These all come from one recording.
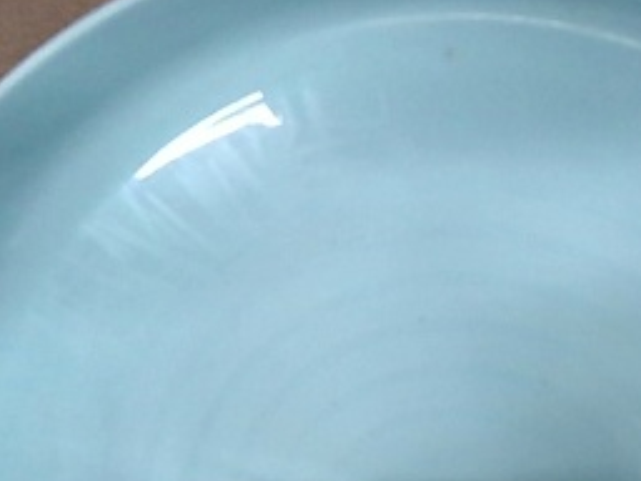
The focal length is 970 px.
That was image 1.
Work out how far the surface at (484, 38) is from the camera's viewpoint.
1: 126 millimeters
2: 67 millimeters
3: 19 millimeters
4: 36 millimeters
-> 1
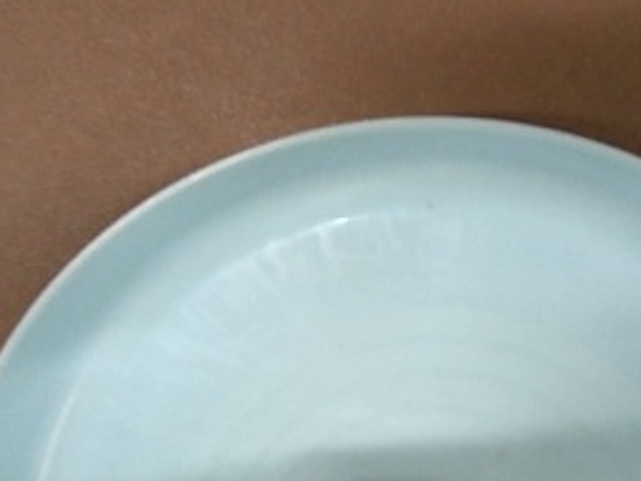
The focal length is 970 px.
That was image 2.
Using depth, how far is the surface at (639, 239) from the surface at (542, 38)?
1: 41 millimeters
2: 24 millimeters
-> 1
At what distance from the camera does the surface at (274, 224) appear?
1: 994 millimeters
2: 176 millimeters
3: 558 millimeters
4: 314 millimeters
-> 2
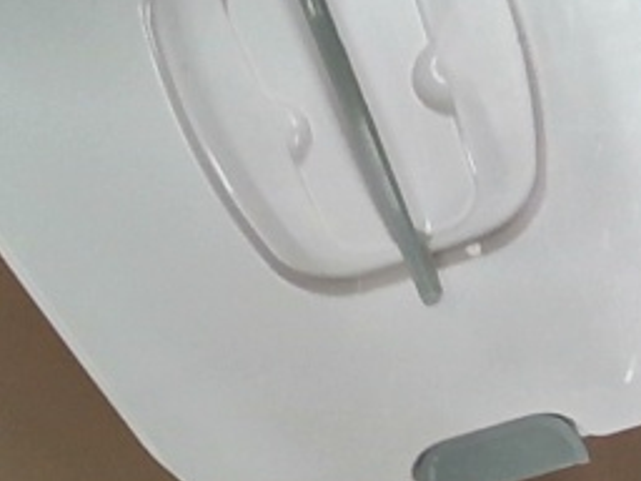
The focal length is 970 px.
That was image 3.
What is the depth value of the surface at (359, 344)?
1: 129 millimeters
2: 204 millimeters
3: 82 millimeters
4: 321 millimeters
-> 4
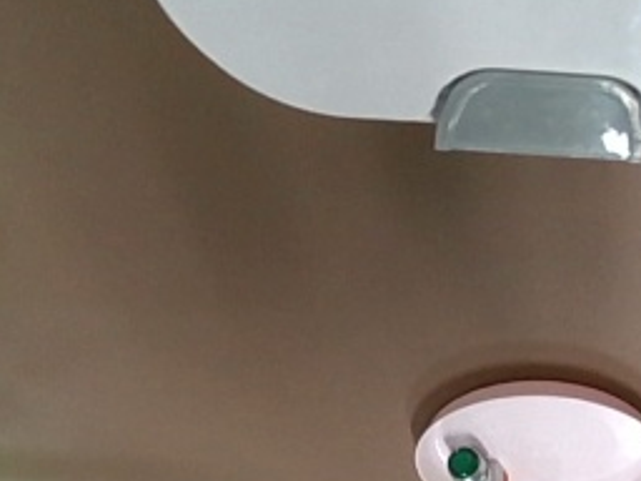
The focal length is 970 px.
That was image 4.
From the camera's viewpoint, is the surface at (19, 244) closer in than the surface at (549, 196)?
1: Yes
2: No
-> 2
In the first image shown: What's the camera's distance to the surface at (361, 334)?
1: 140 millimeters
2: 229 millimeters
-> 1
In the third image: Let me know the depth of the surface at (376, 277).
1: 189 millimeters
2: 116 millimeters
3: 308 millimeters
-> 3
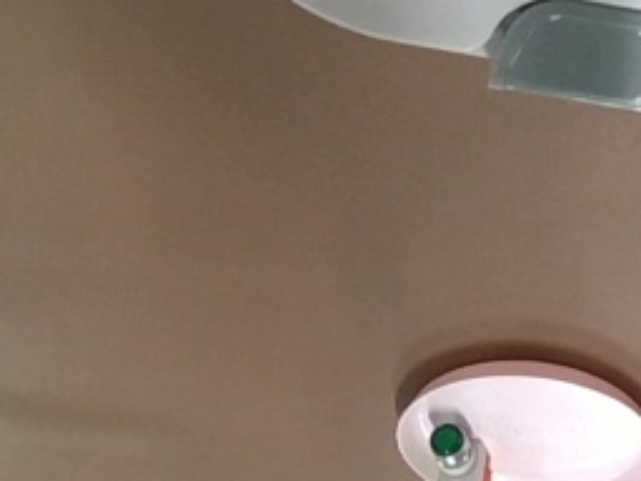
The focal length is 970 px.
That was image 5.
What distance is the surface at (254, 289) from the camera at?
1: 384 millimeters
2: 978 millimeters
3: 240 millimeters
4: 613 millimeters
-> 4
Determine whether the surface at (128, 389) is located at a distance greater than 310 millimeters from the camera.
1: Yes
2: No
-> 1
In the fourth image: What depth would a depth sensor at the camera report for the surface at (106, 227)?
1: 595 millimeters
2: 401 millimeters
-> 1
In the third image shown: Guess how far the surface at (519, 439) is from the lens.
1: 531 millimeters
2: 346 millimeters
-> 2
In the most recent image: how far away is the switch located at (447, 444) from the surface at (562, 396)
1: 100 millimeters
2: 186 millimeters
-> 1
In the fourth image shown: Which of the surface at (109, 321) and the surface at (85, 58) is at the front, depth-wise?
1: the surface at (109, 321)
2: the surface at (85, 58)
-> 2
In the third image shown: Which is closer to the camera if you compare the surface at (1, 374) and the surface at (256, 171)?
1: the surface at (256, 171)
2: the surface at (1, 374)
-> 1
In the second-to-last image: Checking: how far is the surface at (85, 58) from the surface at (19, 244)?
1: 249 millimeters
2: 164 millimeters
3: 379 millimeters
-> 2
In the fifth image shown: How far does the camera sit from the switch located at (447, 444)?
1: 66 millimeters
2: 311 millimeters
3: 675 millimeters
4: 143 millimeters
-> 3
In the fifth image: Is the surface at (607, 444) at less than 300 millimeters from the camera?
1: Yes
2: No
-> 2
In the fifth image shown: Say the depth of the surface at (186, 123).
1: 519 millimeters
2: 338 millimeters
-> 1
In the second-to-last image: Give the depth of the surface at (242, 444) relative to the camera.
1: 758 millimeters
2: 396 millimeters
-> 1
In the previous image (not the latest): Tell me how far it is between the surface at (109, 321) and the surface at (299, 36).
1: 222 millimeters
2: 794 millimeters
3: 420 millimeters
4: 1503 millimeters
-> 3
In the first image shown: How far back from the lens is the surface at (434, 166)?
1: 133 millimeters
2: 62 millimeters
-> 1
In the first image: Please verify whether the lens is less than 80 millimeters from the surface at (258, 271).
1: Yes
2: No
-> 2
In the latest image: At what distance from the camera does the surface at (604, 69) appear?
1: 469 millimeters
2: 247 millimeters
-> 2
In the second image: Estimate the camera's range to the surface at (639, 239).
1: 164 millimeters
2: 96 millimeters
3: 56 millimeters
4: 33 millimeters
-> 1
